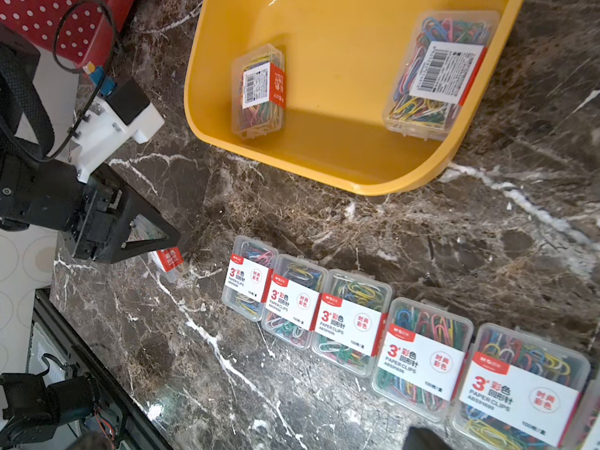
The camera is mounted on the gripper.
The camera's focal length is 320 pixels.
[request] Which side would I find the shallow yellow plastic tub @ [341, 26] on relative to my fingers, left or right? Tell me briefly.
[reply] Should be right.
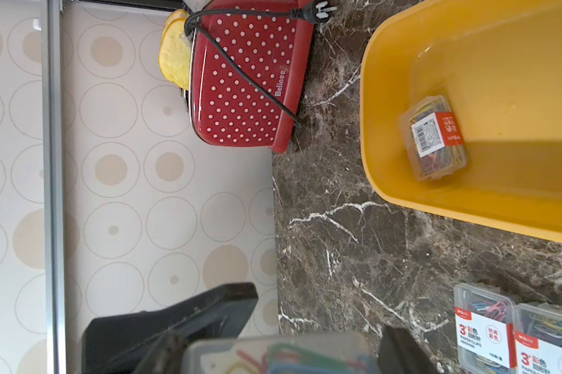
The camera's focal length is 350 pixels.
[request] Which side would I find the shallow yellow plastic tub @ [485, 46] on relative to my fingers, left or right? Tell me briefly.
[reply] Should be right.
